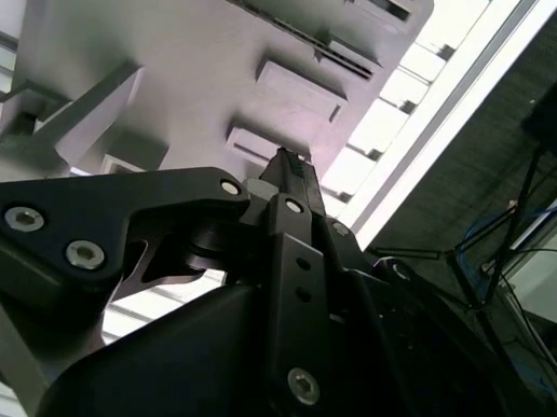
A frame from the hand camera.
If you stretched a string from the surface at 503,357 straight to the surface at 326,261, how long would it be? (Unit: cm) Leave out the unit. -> 101.5
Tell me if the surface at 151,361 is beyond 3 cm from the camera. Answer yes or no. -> Yes
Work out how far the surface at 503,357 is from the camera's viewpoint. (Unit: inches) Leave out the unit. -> 37.5
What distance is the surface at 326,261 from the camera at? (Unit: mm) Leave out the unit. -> 114
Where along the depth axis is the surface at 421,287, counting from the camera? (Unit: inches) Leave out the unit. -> 4.7
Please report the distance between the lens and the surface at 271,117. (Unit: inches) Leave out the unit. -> 11.2
